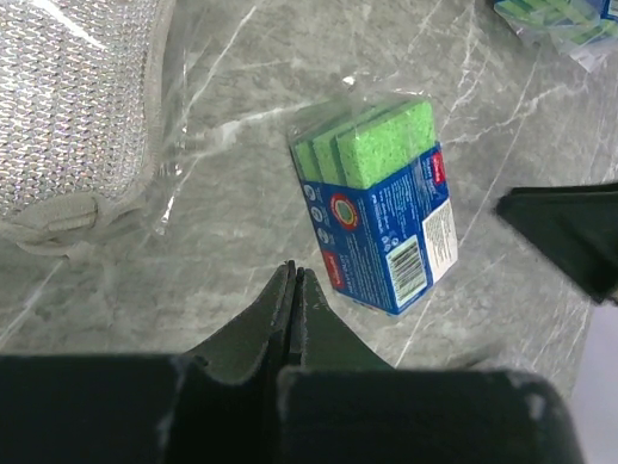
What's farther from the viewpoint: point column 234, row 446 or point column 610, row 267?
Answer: point column 610, row 267
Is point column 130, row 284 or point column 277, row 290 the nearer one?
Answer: point column 277, row 290
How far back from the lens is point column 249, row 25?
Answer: 27.0 cm
